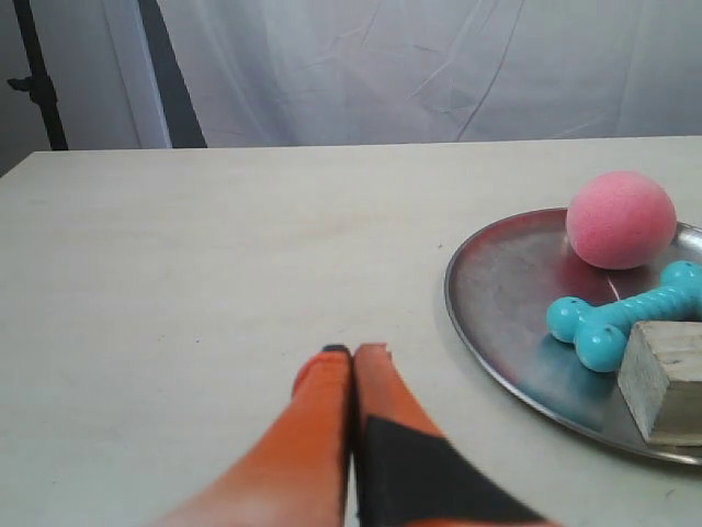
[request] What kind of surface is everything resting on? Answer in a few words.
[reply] A pale, light-coloured tabletop
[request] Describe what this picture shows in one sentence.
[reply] An orange and black gripper points across a pale table towards a round metal tray holding a pink ball, a blue bone-shaped toy and a wooden block.
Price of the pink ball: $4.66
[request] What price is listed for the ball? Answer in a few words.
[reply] $4.66
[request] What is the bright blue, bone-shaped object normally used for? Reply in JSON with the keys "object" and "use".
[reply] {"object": "blue bone-shaped toy", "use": "for a dog to chew or play with"}
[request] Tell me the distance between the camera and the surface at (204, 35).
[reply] 0.789 m
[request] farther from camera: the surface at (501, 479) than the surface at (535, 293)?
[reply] Nope
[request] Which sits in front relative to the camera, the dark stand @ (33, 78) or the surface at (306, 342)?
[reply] The surface at (306, 342)
